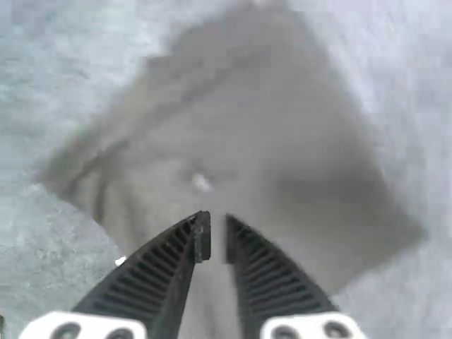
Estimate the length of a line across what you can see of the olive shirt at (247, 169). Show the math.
Actual size ≈ 17.0 cm
Edges: (119, 249), (354, 104)
Apparent size = √((354 - 119)² + (249 - 104)²) = 276 px
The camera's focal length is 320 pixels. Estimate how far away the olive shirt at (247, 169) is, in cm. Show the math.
Depth = focal length · actual size / apparent size = 320 · 17.0 / 276 = 19.7 cm
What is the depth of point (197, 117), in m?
0.186
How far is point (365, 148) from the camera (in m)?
0.194
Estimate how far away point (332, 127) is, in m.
0.190
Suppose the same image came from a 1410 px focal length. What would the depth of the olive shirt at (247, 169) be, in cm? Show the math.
Depth = focal length · actual size / apparent size = 1410 · 17.0 / 276 = 86.8 cm
